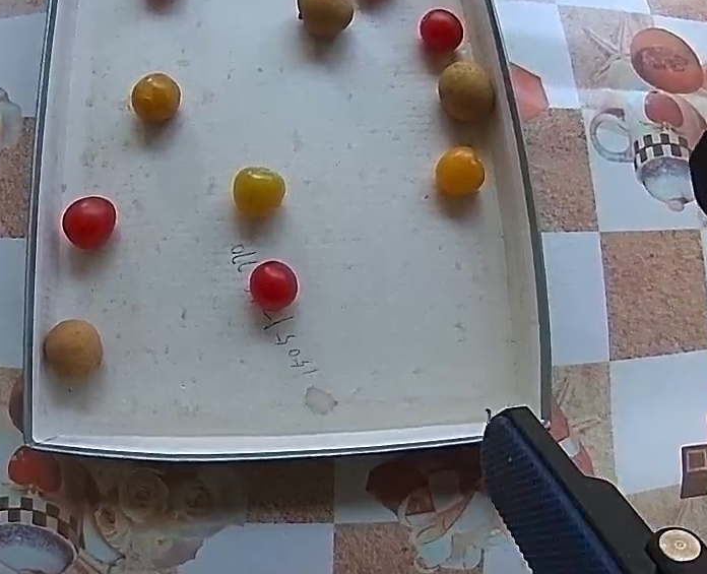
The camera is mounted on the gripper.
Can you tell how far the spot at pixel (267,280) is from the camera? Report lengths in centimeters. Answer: I'd estimate 25.5 cm.
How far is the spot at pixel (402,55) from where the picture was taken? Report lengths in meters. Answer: Looks like 0.295 m.
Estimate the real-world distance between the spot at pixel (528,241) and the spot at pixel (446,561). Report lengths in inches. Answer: About 5.6 in, straight-line.
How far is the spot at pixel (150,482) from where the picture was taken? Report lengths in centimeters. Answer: 25.3 cm.
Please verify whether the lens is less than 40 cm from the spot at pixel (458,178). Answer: yes
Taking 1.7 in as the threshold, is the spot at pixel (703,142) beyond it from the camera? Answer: yes
